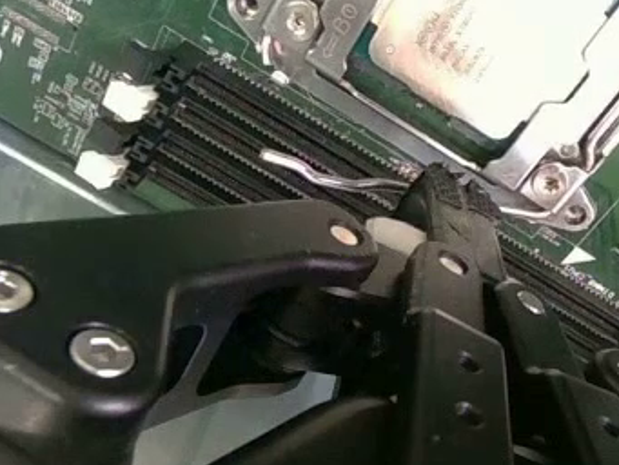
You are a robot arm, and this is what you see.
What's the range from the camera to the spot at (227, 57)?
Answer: 17.7 centimeters, roughly.
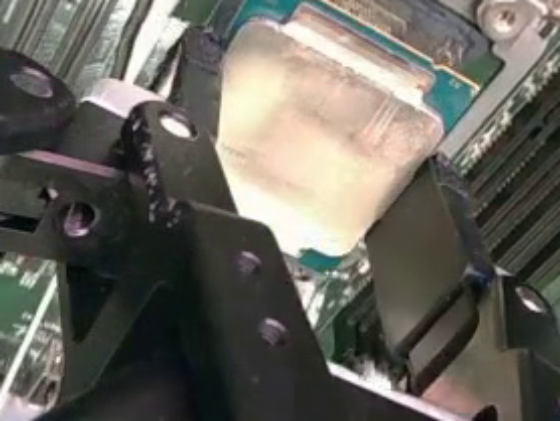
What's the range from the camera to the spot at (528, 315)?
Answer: 11.9 centimeters, roughly.
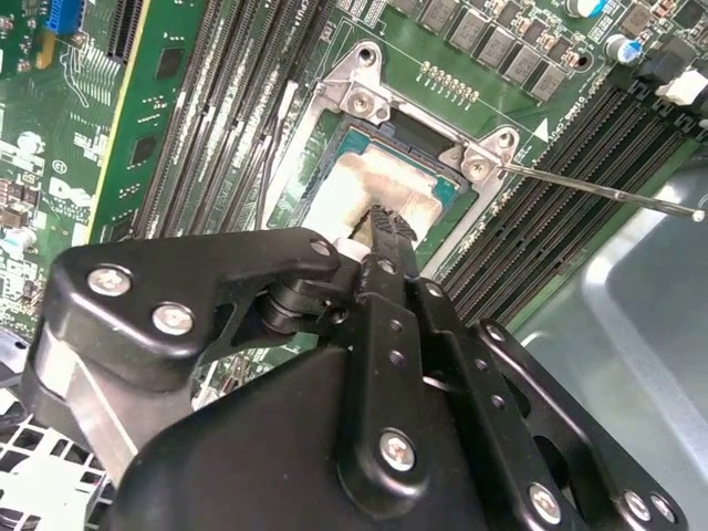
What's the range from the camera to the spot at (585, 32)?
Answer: 13.4 centimeters, roughly.
